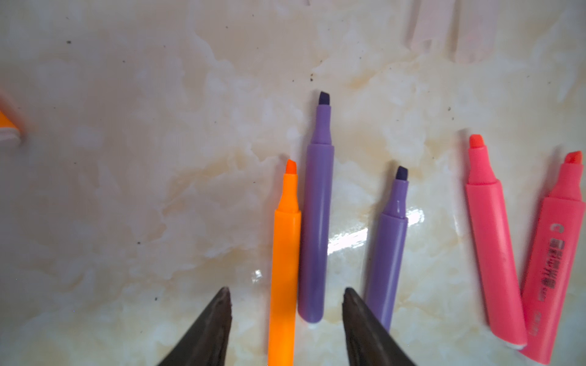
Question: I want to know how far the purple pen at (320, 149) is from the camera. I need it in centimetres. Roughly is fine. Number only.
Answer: 11

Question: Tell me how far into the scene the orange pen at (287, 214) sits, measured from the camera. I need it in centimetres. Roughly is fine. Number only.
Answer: 11

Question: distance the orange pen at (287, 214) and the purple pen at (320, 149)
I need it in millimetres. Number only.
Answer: 37

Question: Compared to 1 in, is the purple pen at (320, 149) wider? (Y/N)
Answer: N

